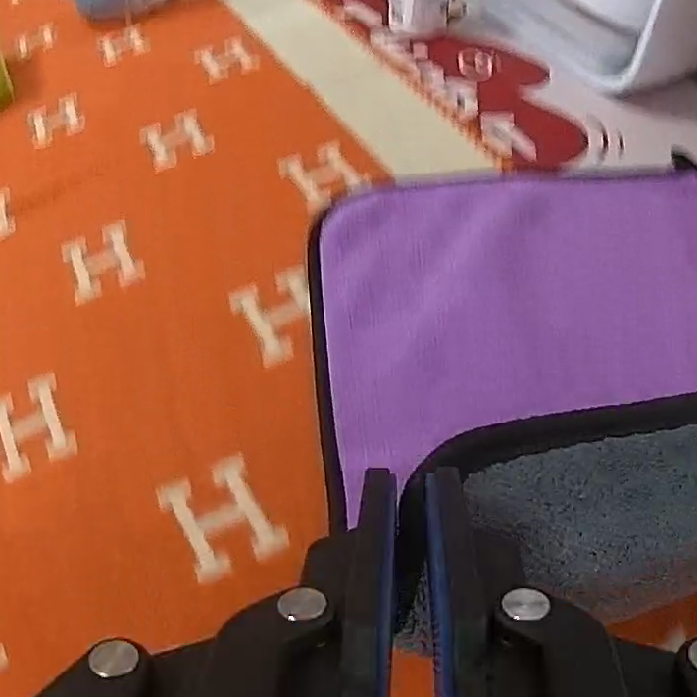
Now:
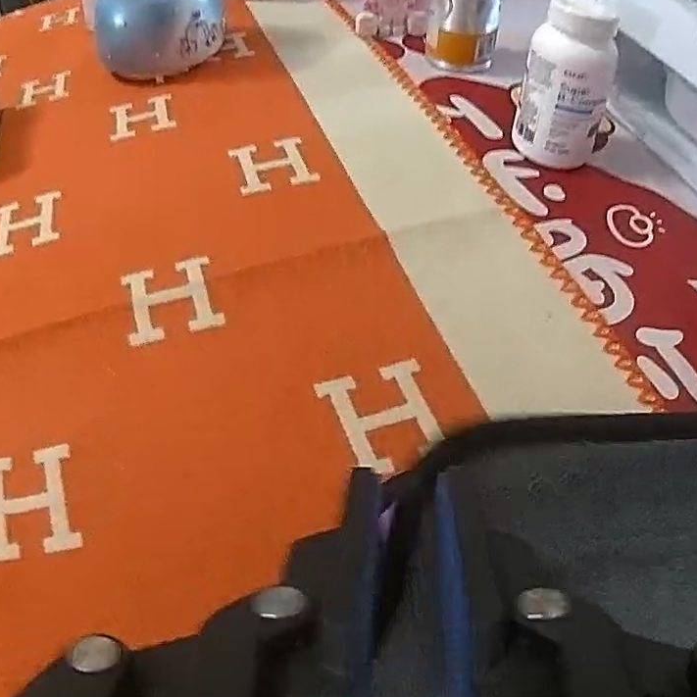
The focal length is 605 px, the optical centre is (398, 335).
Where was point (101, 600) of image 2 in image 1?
[163, 296]
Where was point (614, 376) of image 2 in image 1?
[466, 148]
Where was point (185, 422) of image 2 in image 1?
[201, 197]
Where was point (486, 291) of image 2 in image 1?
[378, 108]
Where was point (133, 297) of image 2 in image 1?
[151, 143]
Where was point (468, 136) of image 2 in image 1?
[358, 26]
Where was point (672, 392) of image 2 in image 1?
[507, 153]
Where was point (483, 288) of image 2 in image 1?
[376, 107]
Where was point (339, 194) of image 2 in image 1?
[277, 71]
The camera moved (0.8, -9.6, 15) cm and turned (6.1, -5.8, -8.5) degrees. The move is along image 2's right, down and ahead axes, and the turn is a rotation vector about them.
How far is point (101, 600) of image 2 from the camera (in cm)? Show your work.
Match in image 1: (163, 296)
Lens distortion: too large to triangulate
Estimated depth ≈ 17.7 cm
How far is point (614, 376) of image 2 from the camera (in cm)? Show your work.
Match in image 1: (466, 148)
Lens distortion: too large to triangulate
Estimated depth ≈ 25.4 cm
